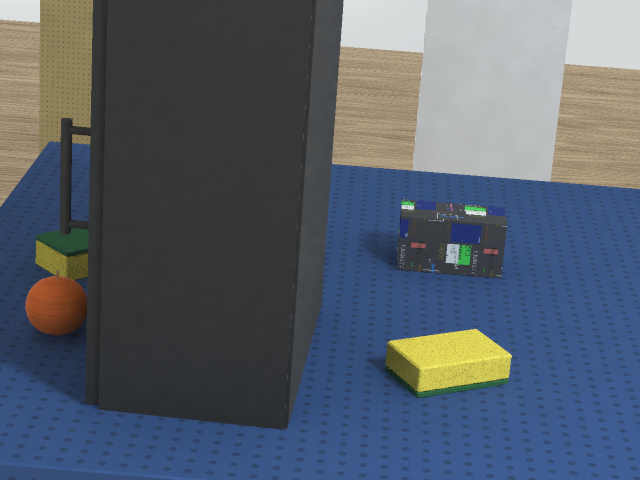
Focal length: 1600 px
(1) Could you estimate how far the point at (328, 105) is from the camera? I need it in metres.
Solution: approx. 1.69 metres
(2) Could you estimate how far the box at pixel (451, 238) is from the camera? I need it in metres.
Solution: approx. 1.98 metres
(3) Could you estimate how far the sponge at pixel (447, 363) is from the camera? I need it in metres.
Solution: approx. 1.66 metres
(4) Could you estimate how far the point at (302, 354) is from the camera? I need it in metres.
Solution: approx. 1.67 metres
(5) Could you estimate how far the point at (94, 261) is from the camera? I need it in metres.
Solution: approx. 1.54 metres
(6) Could you estimate how far the point at (421, 95) is from the camera? I need it in metres.
Solution: approx. 3.81 metres
